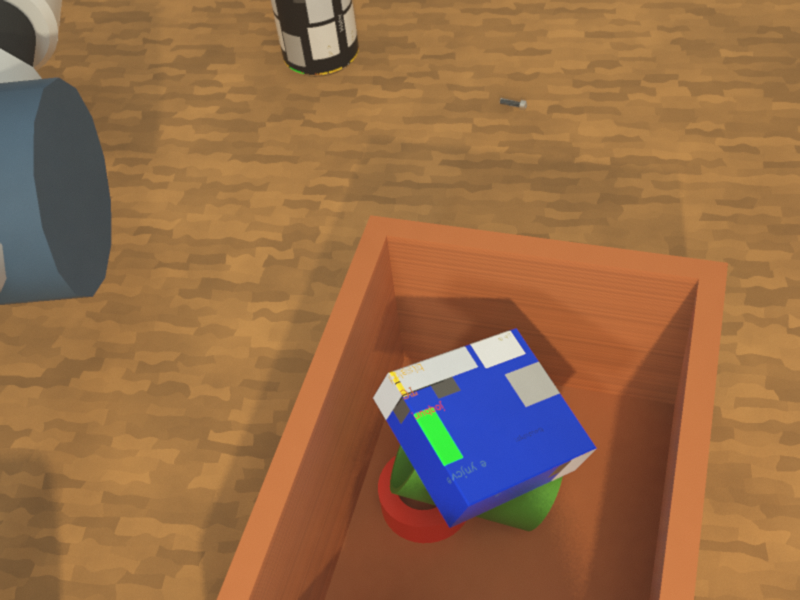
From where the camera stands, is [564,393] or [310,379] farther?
[564,393]

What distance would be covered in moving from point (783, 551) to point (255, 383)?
335 millimetres

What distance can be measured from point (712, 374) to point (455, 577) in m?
0.18

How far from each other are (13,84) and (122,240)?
1.024 ft

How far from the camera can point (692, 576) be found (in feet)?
1.48

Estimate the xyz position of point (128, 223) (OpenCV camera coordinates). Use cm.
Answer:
(-20.5, -5.8, 79.7)

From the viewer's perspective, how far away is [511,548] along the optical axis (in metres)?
0.59

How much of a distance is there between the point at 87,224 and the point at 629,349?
1.024ft

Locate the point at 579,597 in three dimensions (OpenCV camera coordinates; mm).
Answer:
(97, 161, 571)

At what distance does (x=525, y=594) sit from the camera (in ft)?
1.89

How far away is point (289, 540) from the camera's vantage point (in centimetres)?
50.6

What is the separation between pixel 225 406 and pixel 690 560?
32.9 centimetres

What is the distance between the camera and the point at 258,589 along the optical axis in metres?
0.47

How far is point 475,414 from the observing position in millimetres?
517

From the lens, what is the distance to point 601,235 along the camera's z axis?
0.75 metres

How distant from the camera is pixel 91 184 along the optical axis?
1.700ft

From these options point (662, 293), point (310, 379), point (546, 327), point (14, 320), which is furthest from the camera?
point (14, 320)

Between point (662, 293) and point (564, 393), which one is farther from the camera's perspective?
point (564, 393)

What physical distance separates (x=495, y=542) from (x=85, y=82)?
562 millimetres

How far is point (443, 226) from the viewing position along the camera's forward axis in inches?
23.56

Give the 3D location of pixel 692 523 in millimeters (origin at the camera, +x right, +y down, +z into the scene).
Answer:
(129, 99, 466)

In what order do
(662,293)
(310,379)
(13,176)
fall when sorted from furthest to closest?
(662,293) > (310,379) > (13,176)
